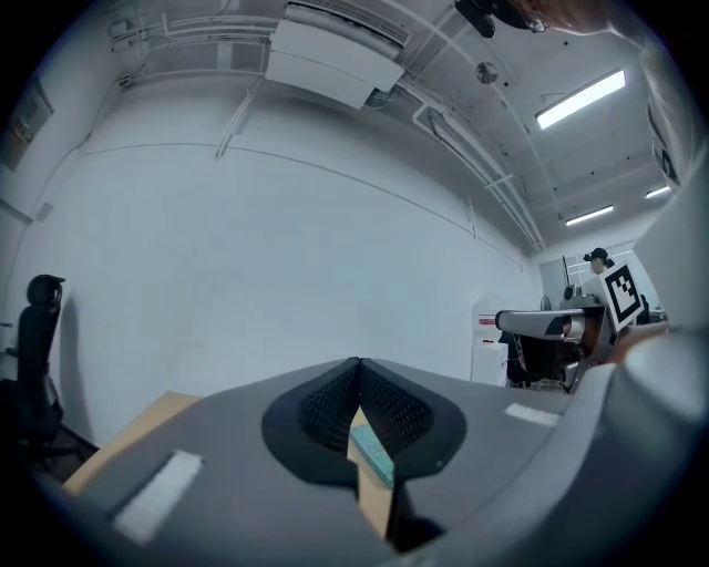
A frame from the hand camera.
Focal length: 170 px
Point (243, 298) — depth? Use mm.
about 658 mm
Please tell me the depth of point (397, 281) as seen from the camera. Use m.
about 1.053 m
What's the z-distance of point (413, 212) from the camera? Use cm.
about 126.5 cm
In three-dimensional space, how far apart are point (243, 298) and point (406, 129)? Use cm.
about 235.6 cm
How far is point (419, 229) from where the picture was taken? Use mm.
about 1252 mm
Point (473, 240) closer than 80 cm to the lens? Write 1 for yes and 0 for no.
0
